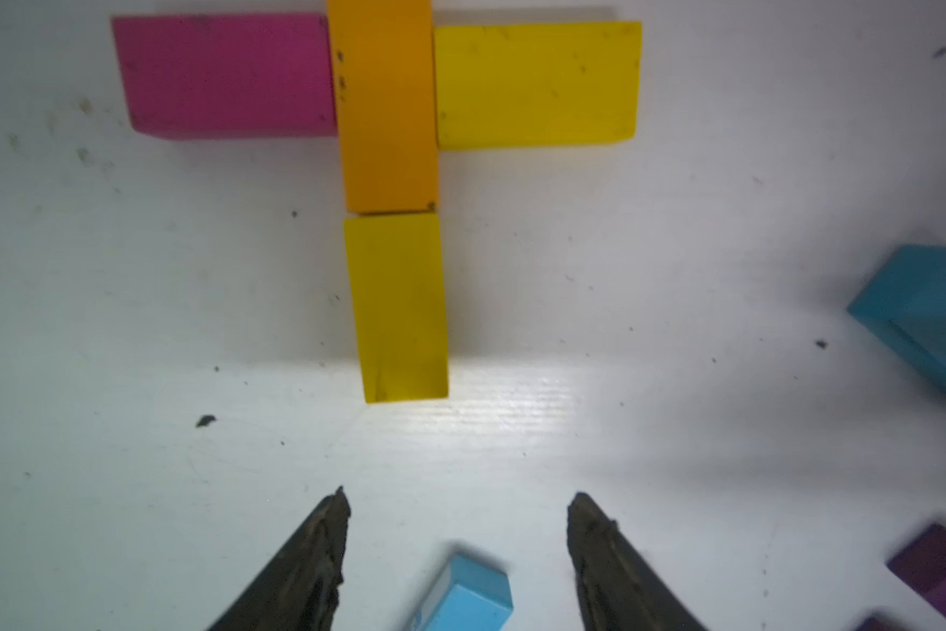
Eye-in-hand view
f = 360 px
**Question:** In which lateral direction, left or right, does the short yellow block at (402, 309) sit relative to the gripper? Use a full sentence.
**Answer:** To bring the tool in line with the short yellow block at (402, 309), nudge it left.

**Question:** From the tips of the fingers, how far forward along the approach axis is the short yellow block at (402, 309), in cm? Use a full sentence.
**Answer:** Along the gripper's pointing direction, the short yellow block at (402, 309) lies ahead of the fingertips by 5 cm.

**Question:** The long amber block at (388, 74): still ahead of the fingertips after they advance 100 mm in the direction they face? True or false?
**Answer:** False.

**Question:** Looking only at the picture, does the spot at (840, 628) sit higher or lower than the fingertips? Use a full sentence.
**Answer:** The spot at (840, 628) is lower in the picture.

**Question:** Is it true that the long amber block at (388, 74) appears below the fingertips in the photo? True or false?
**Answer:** False.

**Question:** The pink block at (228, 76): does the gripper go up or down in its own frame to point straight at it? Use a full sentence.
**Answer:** For pointing at the pink block at (228, 76), the required vertical shift in gripper coordinates is up.

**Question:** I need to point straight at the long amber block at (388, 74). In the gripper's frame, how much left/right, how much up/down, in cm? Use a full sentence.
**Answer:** The sideways and vertical offset from the gripper's axis to the long amber block at (388, 74) is 2 cm to the left and 10 cm up.

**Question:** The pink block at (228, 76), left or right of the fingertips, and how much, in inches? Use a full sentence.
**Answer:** Taken left-right from the claw, the pink block at (228, 76) is located 3 in to the left.

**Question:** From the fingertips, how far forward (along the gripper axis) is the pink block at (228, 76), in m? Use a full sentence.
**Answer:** The forward offset of the pink block at (228, 76) from the gripper's fingertips along the approach axis is 0.06 m.

